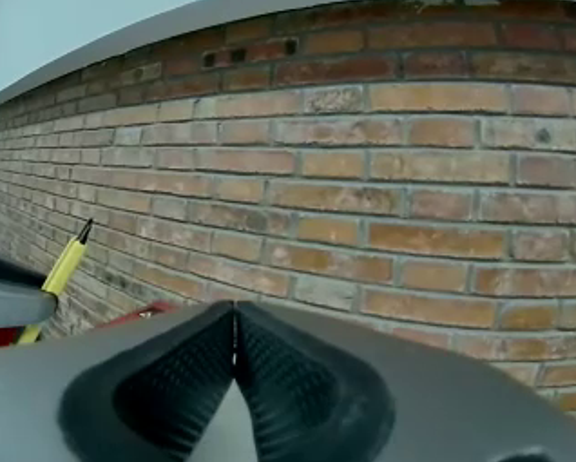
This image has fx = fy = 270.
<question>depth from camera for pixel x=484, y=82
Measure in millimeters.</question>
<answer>approximately 360 mm</answer>
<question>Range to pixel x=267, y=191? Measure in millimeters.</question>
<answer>approximately 507 mm</answer>
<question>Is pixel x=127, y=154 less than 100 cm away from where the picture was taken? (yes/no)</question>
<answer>yes</answer>
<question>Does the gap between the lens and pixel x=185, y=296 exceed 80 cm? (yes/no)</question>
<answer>no</answer>
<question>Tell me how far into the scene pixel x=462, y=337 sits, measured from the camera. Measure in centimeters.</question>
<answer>approximately 44.2 cm</answer>
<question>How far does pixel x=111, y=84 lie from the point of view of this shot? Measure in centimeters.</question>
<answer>approximately 59.9 cm</answer>
